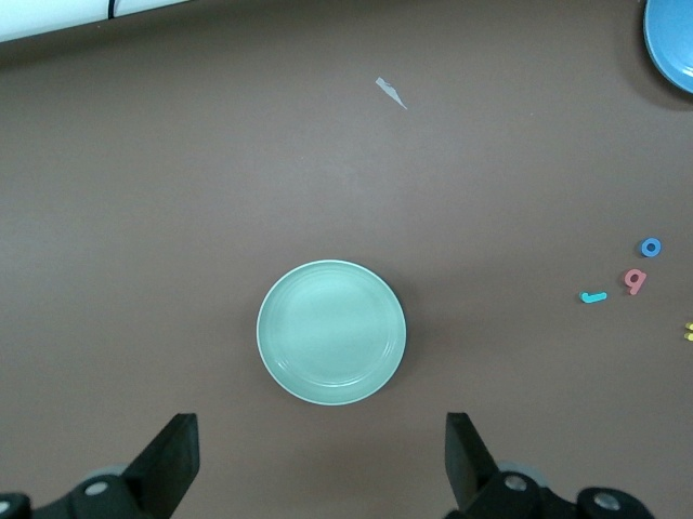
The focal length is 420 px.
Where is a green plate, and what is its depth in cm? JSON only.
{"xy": [330, 319], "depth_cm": 57.3}
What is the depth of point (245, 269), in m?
0.574
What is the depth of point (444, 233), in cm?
55.9
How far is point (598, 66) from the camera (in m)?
0.528
